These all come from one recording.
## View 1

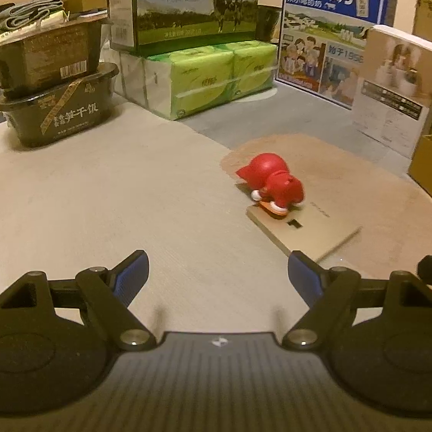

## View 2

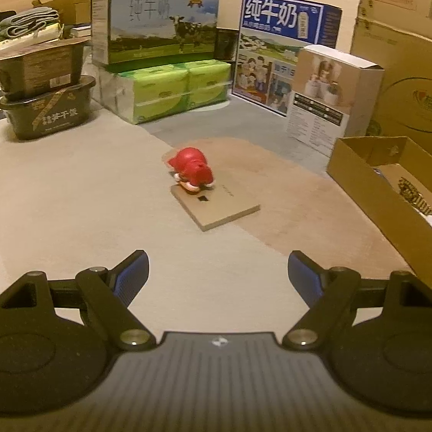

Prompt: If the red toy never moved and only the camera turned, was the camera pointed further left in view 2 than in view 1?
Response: no

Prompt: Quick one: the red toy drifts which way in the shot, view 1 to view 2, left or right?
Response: left

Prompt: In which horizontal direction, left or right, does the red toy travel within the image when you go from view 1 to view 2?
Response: left

